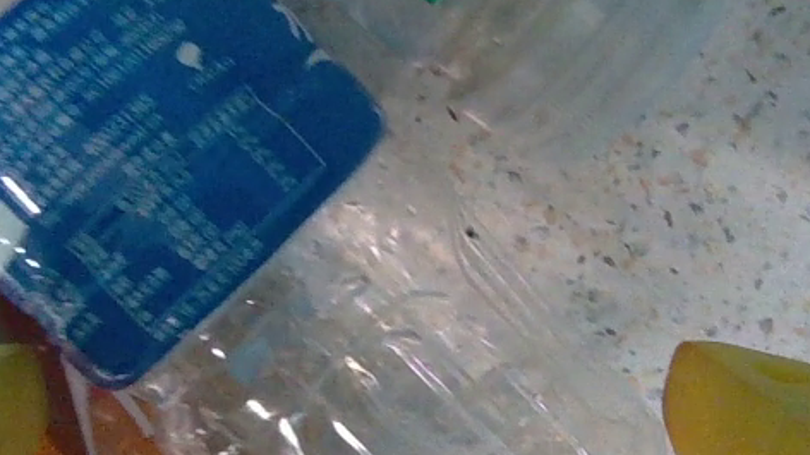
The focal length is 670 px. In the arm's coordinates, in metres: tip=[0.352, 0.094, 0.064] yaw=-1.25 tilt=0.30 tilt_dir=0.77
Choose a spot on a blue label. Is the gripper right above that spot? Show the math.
Blue label: pixel (131, 139)
Going straight down, the gripper lands at: (352, 378)
Error right in the image ≈ -0.027 m
Error up in the image ≈ 0.034 m
Image right, in the arm's axes = (cos(yaw), sin(yaw)) = (cos(-1.25), sin(-1.25)) = (0.315, -0.949)
Image up, in the arm's axes = (-sin(yaw), cos(yaw)) = (0.949, 0.315)
Move = error right × image right + error up × image up = -0.027 × (0.315, -0.949) + 0.034 × (0.949, 0.315) = (0.024, 0.036) m
Goal = tip + move = (0.352, 0.094) + (0.024, 0.036) = (0.376, 0.130) m
Distance to move = √(0.024² + 0.036²) = 0.043 m
Lined up (within 0.02 m)? 0.043 ≥ 0.02, so no
